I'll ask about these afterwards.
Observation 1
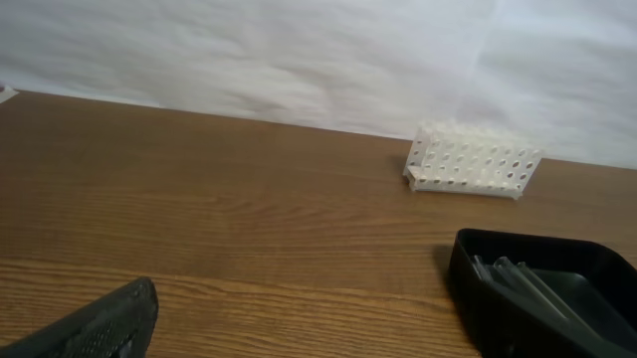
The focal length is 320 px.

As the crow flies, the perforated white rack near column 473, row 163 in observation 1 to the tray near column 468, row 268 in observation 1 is eight inches.
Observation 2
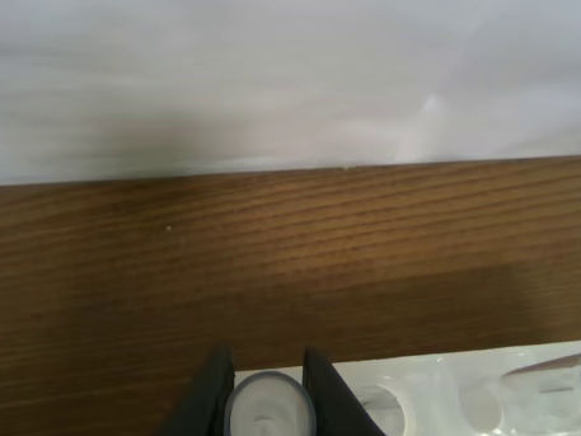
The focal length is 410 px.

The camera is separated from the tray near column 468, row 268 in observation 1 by twelve inches.
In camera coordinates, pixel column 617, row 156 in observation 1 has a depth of twenty-six inches.
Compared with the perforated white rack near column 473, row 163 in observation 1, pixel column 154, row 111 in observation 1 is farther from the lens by six inches.
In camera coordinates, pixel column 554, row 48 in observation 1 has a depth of twenty-two inches.
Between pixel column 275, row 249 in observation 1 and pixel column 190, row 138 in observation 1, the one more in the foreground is pixel column 275, row 249 in observation 1.
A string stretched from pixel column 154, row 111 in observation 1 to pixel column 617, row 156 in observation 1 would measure thirty-seven inches.
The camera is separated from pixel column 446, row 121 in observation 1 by twenty-five inches.
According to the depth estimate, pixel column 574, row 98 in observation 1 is twenty-four inches from the camera.
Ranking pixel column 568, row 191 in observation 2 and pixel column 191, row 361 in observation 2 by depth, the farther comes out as pixel column 568, row 191 in observation 2.
